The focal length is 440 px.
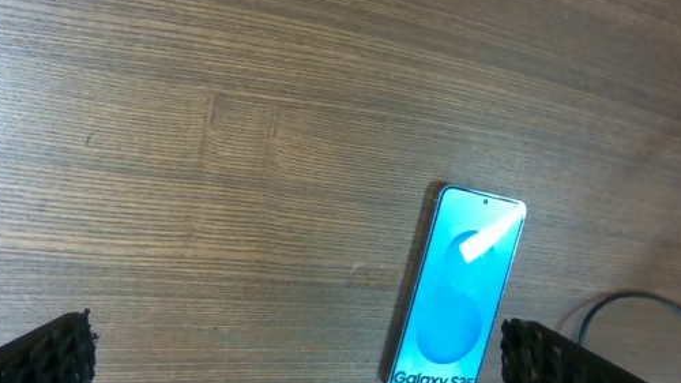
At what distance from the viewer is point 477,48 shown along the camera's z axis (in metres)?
0.29

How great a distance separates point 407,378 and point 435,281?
0.225 ft

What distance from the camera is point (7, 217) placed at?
0.21m

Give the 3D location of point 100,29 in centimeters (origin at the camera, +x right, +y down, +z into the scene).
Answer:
(-12.4, -8.3, 21.6)

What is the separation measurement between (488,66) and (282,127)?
5.75 inches

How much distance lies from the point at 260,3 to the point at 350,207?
0.13 meters

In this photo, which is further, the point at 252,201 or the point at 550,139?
the point at 550,139

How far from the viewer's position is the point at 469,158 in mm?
304

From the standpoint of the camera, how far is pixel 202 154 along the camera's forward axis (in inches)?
9.55

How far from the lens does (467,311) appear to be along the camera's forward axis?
312 millimetres

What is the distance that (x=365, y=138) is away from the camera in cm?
27.6

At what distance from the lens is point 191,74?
0.23 meters

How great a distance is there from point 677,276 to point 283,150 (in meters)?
0.36

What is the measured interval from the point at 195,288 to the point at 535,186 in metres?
0.24

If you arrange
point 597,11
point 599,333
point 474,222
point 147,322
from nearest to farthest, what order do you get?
point 147,322
point 474,222
point 597,11
point 599,333

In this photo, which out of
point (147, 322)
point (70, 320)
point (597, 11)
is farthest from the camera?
point (597, 11)

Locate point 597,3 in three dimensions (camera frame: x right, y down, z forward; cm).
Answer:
(18.2, -13.4, 32.4)

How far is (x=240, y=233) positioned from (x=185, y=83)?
3.54 inches

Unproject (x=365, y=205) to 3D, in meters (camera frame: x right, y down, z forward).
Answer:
(0.015, 0.009, 0.282)

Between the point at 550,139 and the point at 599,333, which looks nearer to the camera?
the point at 550,139

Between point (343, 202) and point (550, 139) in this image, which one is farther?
point (550, 139)

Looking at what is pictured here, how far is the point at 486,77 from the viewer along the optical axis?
0.985ft

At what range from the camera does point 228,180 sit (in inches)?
9.82
